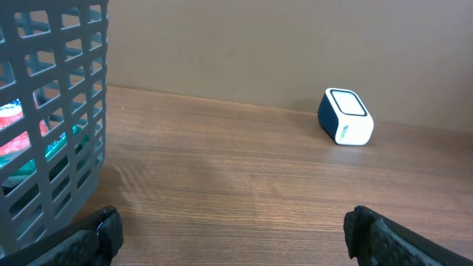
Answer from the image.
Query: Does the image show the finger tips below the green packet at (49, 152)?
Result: Yes.
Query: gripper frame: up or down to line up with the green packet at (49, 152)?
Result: Go down.
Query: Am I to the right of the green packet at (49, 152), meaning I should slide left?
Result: Yes
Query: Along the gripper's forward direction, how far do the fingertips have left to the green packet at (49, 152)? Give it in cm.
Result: 9.4 cm along the approach axis.
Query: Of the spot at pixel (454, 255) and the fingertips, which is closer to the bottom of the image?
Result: The spot at pixel (454, 255) is closer to the bottom edge than the fingertips.
